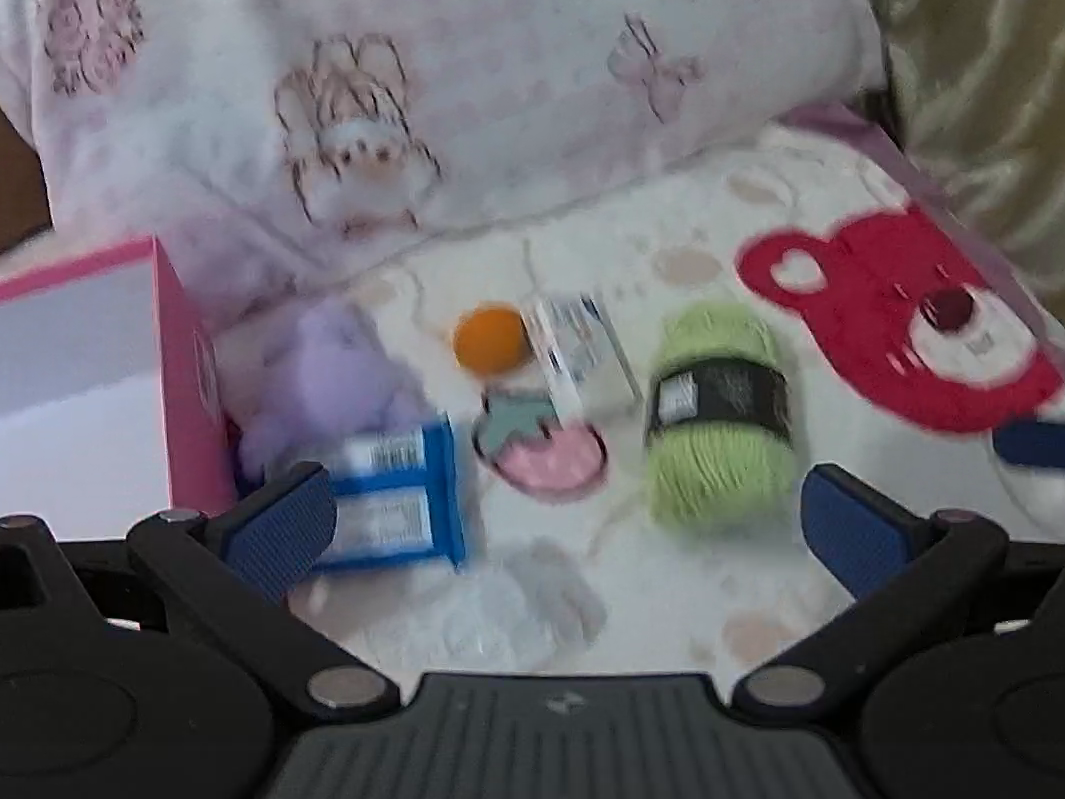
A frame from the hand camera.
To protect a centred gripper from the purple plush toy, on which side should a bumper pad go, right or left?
left

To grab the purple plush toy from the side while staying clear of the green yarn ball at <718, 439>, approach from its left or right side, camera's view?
left

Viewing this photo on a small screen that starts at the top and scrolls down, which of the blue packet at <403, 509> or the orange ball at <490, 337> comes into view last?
the blue packet

